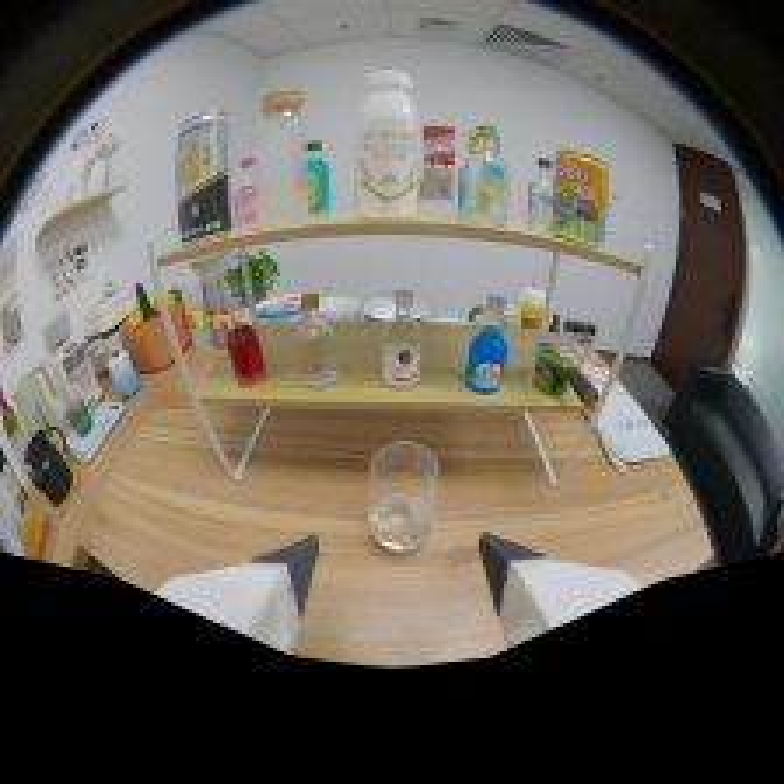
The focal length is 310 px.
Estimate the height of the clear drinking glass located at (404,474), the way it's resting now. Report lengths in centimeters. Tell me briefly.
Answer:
The clear drinking glass located at (404,474) stands 13.5cm high.
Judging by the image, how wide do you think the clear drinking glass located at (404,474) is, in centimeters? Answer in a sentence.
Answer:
The estimated width of the clear drinking glass located at (404,474) is 5.5cm.
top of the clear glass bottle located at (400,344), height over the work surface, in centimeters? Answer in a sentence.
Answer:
The top of the clear glass bottle located at (400,344) is 25.3cm above the work surface.
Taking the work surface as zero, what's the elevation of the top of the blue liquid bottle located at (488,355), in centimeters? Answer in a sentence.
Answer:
The top of the blue liquid bottle located at (488,355) is 25.4cm above the work surface.
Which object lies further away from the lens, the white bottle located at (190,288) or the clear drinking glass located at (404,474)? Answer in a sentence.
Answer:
Between the white bottle located at (190,288) and the clear drinking glass located at (404,474), the greater distance from the camera belongs to the white bottle.
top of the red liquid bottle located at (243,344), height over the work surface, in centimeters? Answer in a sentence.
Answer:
The top of the red liquid bottle located at (243,344) is 22.5cm above the work surface.
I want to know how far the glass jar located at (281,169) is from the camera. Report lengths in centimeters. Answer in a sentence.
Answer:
Seen from the camera, the glass jar located at (281,169) lies at a depth of 18.6cm.
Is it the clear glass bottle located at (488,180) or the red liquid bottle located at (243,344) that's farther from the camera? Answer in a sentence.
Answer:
As for the clear glass bottle located at (488,180) and the red liquid bottle located at (243,344), the farther away is the red liquid bottle.
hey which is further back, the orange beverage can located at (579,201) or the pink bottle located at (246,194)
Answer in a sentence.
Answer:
Depth comparison of the orange beverage can located at (579,201) and the pink bottle located at (246,194): the farther is the pink bottle.
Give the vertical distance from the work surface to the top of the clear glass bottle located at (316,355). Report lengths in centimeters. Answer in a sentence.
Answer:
Measured up from the work surface, the highest point of the clear glass bottle located at (316,355) is at 25.5cm.
